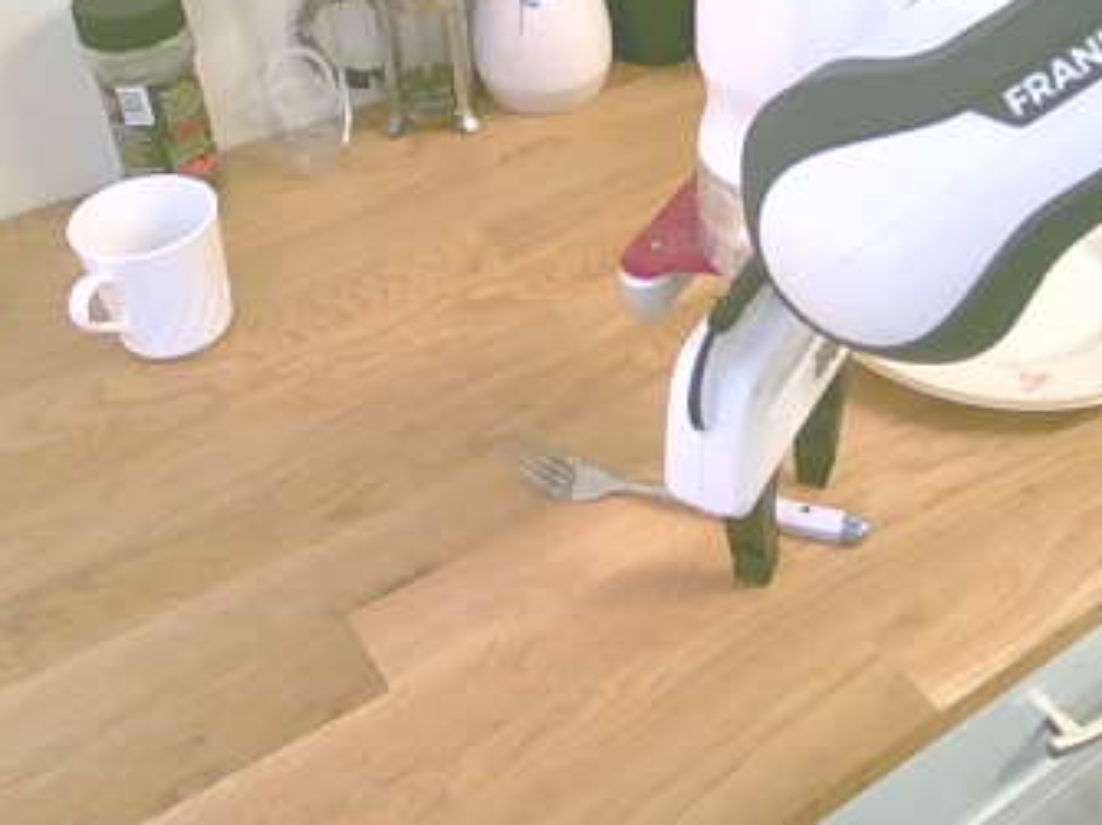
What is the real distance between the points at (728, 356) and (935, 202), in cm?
16.1
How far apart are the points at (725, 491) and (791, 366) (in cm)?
6.1
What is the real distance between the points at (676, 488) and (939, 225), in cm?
20.9
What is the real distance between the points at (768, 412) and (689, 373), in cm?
5.0
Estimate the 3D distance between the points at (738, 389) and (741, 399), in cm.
0.4
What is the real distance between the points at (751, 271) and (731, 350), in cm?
3.4
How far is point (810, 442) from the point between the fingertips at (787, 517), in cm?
4.3
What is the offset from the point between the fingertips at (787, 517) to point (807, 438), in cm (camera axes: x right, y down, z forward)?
1.2, -3.7, 1.9
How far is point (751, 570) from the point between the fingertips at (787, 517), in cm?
5.0
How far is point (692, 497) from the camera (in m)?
0.52
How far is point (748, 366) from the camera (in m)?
0.49
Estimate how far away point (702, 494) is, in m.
0.52
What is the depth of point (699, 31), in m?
0.49
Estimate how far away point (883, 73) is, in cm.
36.1
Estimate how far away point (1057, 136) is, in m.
0.33
